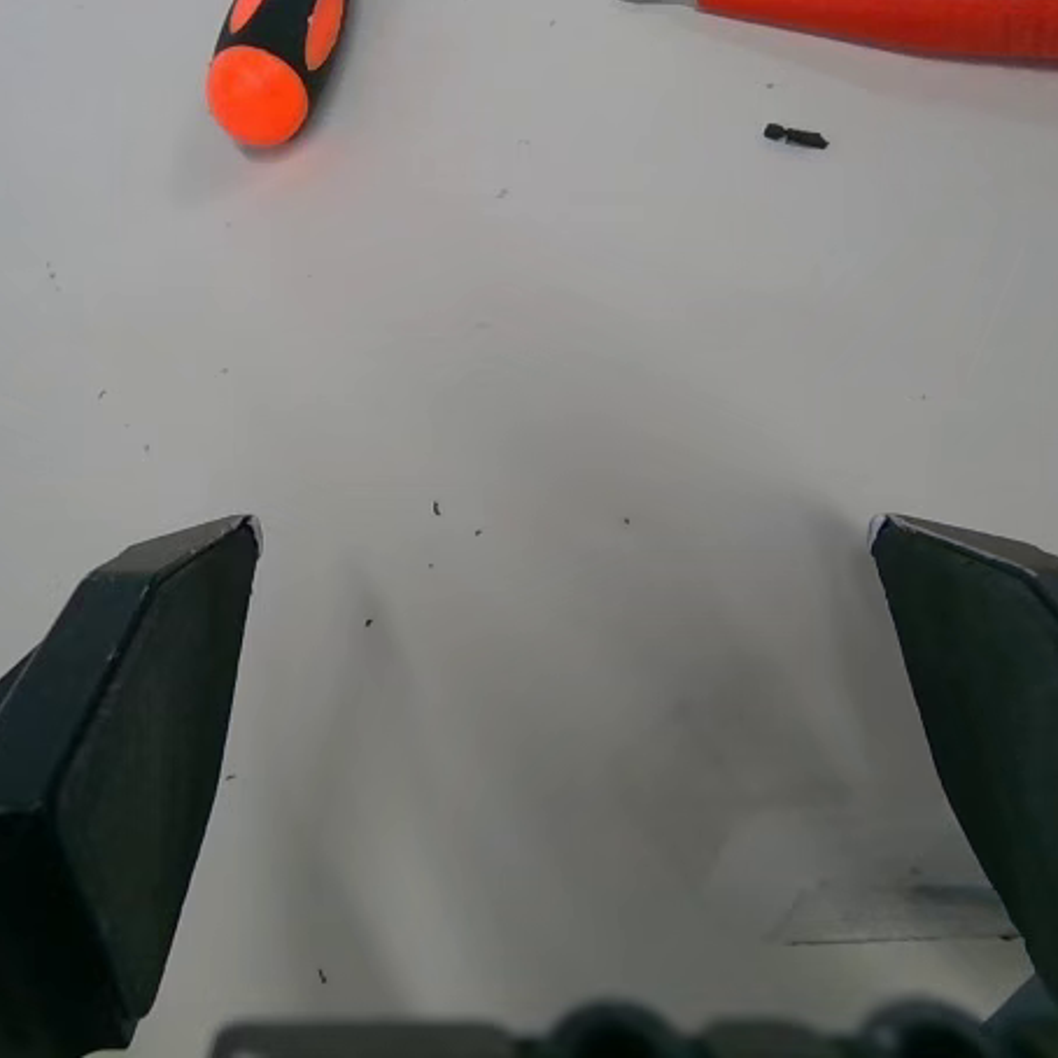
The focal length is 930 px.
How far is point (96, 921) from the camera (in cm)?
6.3
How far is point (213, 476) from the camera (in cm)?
15.0
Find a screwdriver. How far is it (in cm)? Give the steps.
Position in the image: (285, 22)
Opposite edges: (226, 15), (334, 51)
Size in pixels = √((334 - 226)² + (51 - 15)²) = 114 px
Real size ≈ 2.3 cm
Distance = focal length · real size / size in pixels = 930 · 2.3 / 114 = 18.8 cm
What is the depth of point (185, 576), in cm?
8.0
